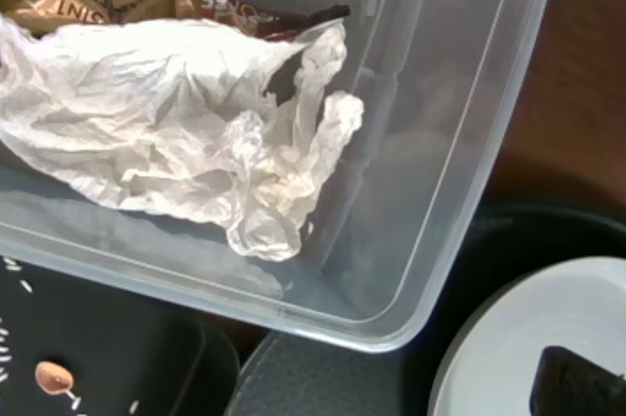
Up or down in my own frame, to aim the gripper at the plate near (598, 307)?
down
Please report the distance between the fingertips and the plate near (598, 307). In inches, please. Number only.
12.4
